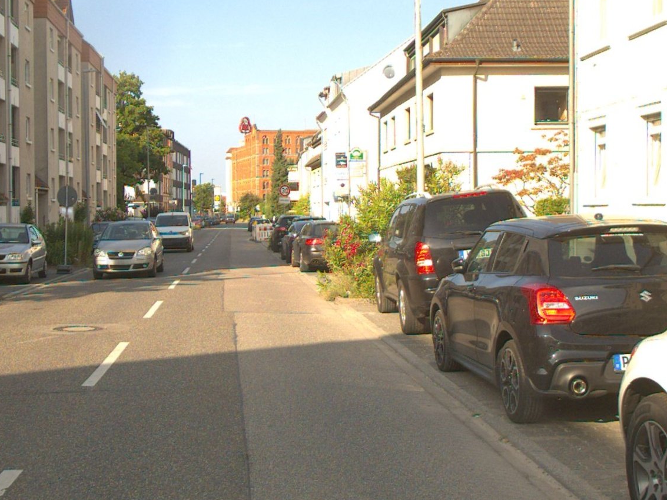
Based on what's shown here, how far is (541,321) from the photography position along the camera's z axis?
6955 millimetres

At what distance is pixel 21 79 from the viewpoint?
4606 centimetres

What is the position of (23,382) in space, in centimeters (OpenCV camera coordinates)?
(-287, 117, 868)

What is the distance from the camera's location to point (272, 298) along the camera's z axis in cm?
1785

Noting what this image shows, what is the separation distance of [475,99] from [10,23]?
2198 cm

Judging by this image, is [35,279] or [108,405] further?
[35,279]

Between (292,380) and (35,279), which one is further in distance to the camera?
(35,279)

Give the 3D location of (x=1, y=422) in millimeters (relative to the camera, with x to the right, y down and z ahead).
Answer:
(-2434, 1213, 6867)

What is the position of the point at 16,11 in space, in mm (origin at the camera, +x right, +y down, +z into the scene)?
(-15479, -11135, 45228)

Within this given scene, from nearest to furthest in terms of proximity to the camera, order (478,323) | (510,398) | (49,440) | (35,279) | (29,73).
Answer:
(49,440), (510,398), (478,323), (35,279), (29,73)

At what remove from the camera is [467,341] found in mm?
8857

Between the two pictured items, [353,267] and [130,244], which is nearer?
[353,267]

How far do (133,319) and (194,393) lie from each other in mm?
6249

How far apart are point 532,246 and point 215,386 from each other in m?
3.09

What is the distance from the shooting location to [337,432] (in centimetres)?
684

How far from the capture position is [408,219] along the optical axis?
42.0 feet

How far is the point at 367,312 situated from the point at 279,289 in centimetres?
498

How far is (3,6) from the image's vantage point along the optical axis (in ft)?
139

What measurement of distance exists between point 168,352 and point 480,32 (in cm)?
2844

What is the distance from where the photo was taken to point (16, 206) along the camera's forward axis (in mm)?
44850

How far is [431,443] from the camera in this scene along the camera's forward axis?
258 inches

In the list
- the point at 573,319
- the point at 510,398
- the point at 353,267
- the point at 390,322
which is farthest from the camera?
the point at 353,267

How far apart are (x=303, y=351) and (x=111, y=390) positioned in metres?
3.24
